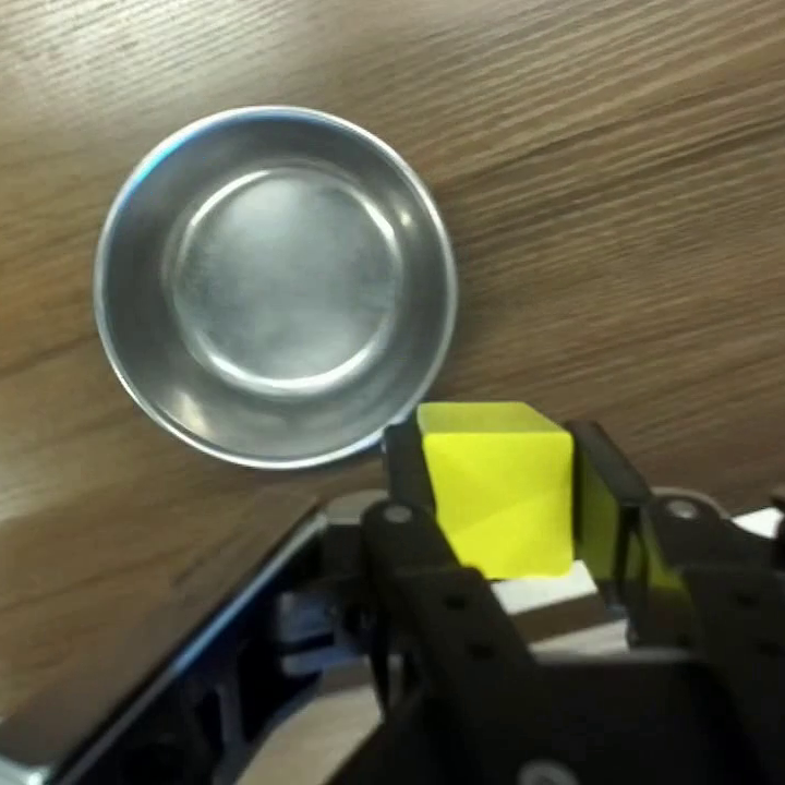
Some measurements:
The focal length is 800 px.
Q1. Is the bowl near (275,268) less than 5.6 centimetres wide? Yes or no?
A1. No.

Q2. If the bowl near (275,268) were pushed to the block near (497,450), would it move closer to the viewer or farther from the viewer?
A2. closer

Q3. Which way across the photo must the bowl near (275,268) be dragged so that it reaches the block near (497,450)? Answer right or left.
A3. right

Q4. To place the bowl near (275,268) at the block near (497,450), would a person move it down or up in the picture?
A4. down

